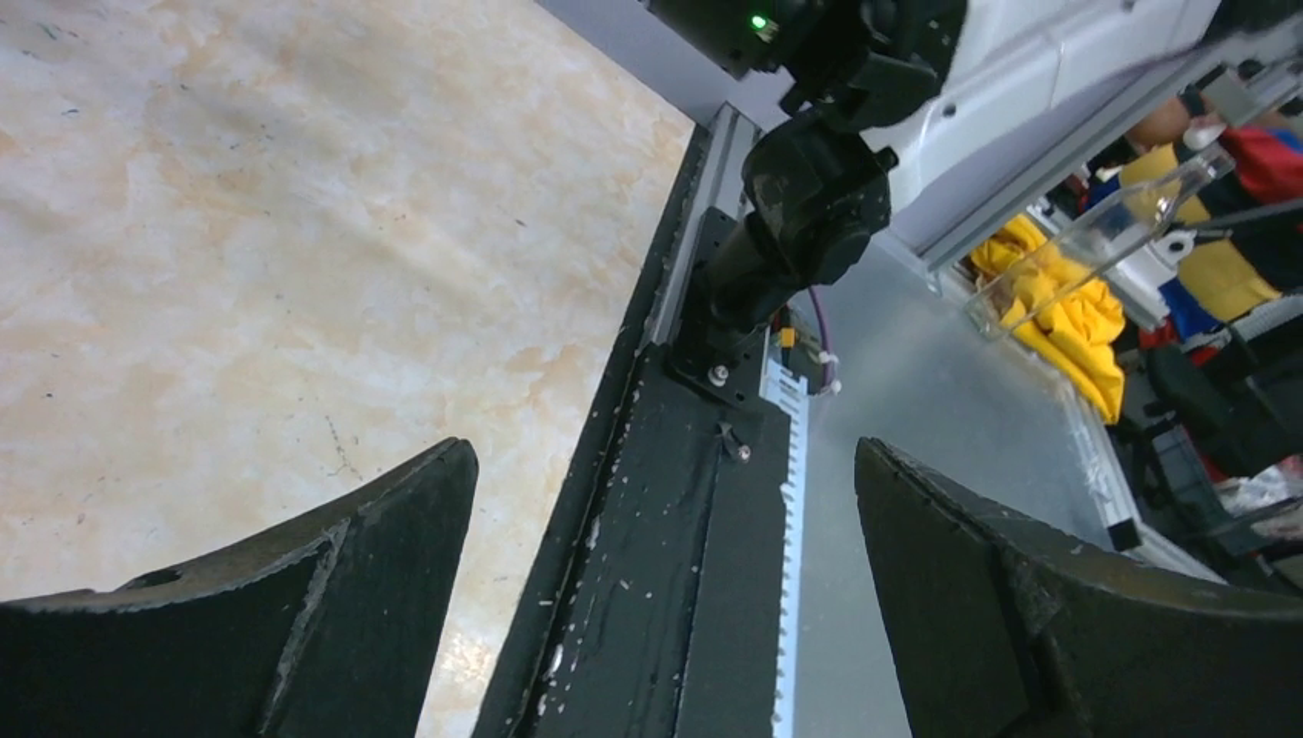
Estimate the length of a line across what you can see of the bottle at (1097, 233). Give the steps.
Physical size ≈ 6.1 cm
Edges: (1085, 214), (1116, 262)
Size in pixels = √((1116 - 1085)² + (262 - 214)²) = 57 px
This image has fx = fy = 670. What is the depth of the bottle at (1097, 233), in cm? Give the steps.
Depth = focal length · physical size / size in pixels = 670 · 6.1 / 57 = 71.7 cm
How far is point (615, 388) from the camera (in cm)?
39.2
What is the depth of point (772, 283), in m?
0.431
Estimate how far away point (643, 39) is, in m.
0.678
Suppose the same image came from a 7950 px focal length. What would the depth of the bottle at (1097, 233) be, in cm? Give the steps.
Depth = focal length · physical size / size in pixels = 7950 · 6.1 / 57 = 850.8 cm
